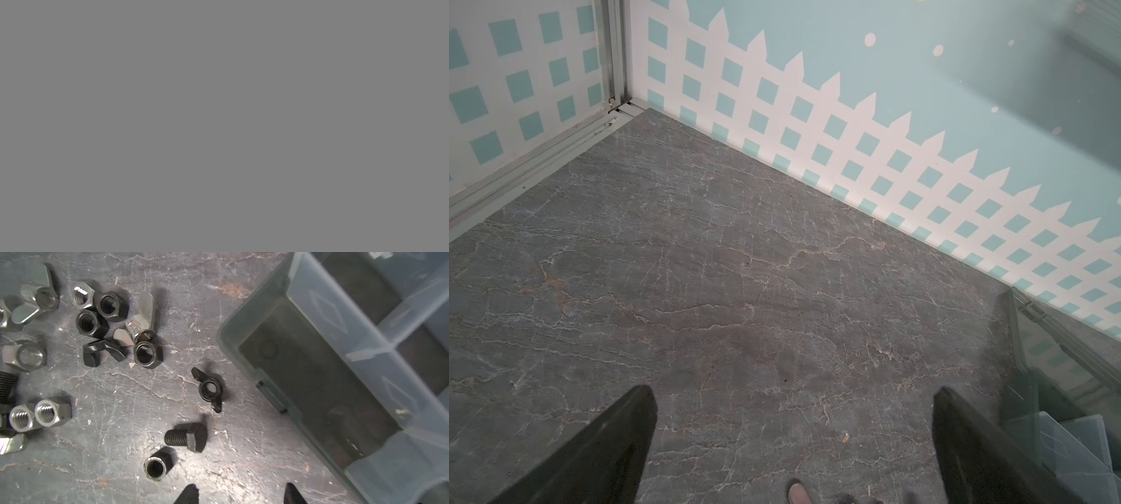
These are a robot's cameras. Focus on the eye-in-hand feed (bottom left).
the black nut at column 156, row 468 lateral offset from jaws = Left by 7.9 cm
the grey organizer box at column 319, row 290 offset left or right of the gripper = Right by 4.6 cm
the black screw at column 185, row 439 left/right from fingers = Left by 4.8 cm
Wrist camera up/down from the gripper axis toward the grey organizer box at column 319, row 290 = Up
